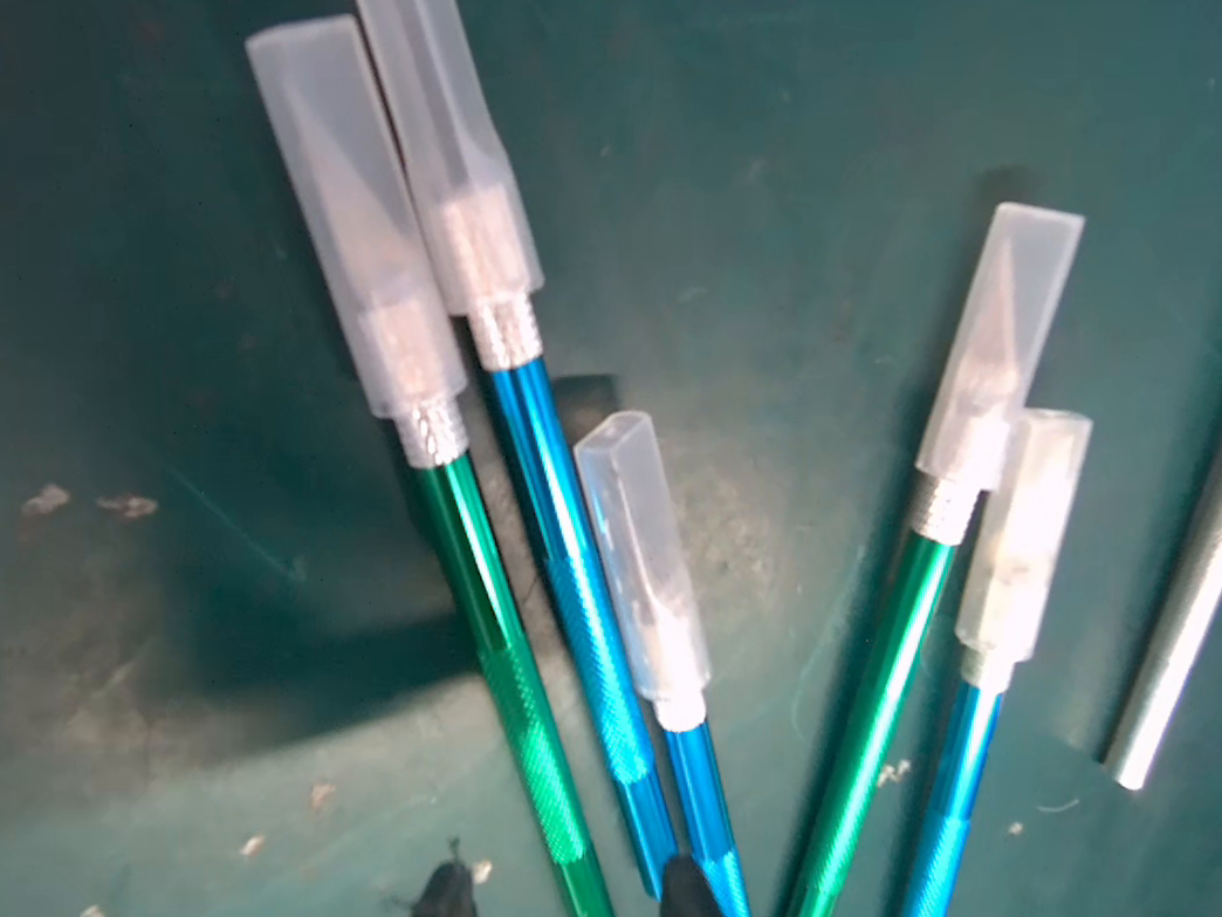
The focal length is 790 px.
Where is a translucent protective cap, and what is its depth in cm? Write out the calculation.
Position in the image: (309, 59)
Opposite edges: (309, 230), (407, 200)
Size in the image = sqrt((407 - 309)**2 + (230 - 200)**2) = 102 px
Physical size ~ 1.2 cm
Distance = focal length * physical size / size in the image = 790 * 1.2 / 102 = 9.3 cm
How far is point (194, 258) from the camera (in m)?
0.092
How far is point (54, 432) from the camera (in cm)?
9.3
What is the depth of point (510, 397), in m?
0.101
